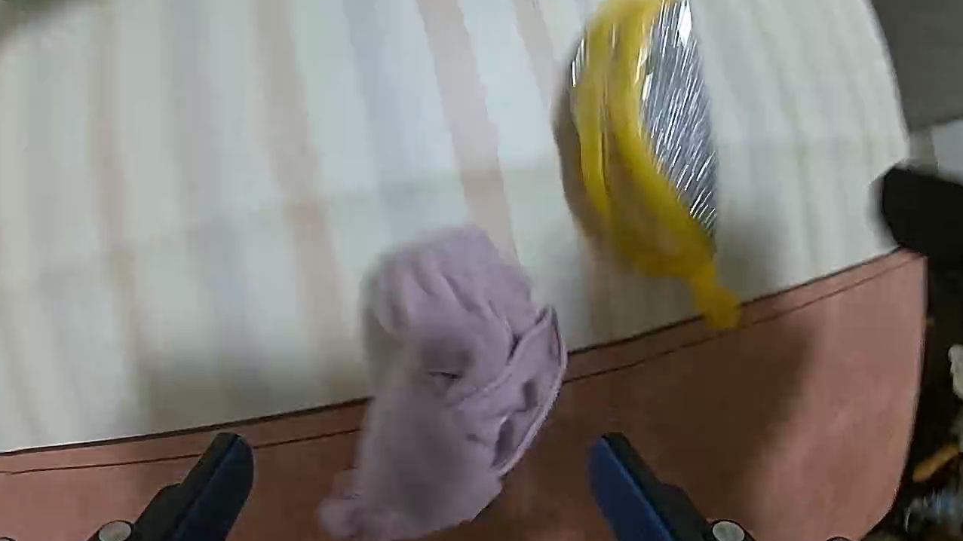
(1) Compute the real length of the crumpled lilac soft cloth. I need it in inches.
Solution: 3.7 inches
(2) How far from the camera would you say the striped tablecloth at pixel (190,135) is? I need it in inches.
Solution: 5.4 inches
(3) Report the depth value at the crumpled lilac soft cloth. I need it in inches.
Solution: 4.7 inches
